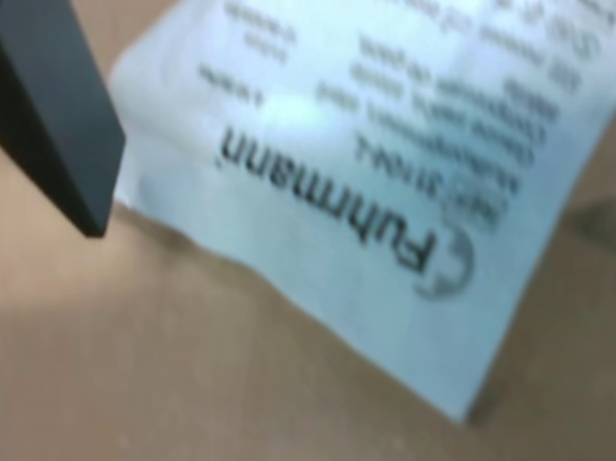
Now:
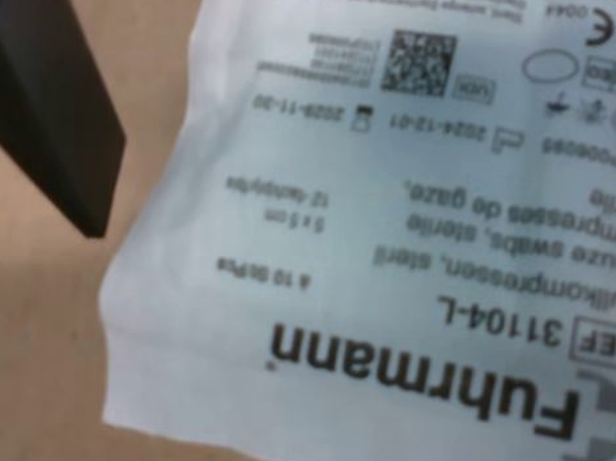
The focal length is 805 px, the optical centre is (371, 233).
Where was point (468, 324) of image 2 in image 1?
[373, 163]
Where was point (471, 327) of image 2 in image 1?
[375, 166]
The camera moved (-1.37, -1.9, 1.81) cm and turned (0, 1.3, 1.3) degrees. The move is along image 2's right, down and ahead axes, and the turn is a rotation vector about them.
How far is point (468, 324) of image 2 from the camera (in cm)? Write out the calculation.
Match in image 1: (373, 163)
Lens distortion: small
With the camera's turn undone = (373, 163) rotated by (0, -1.3, -1.3) degrees = (353, 163)
Disparity in y = 163 − 324 = -161 px
Pixels from centre = 163 − 233 = -70 px
Depth = (focal length × move down − pixels from centre × move ahead) ÷ disparity = (805 × (-1.9) − (-70) × 1.81) ÷ (-161) = (-1529.5 − (-126.7)) ÷ (-161) = -1402.8 ÷ (-161) = 8.7 cm
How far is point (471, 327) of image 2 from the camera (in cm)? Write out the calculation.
Match in image 1: (375, 166)
Lens distortion: small
With the camera's turn undone = (375, 166) rotated by (0, -1.3, -1.3) degrees = (355, 166)
Disparity in y = 166 − 327 = -161 px
Pixels from centre = 166 − 233 = -67 px
Depth = (focal length × move down − pixels from centre × move ahead) ÷ disparity = (805 × (-1.9) − (-67) × 1.81) ÷ (-161) = (-1529.5 − (-121.27)) ÷ (-161) = -1408.23 ÷ (-161) = 8.7 cm
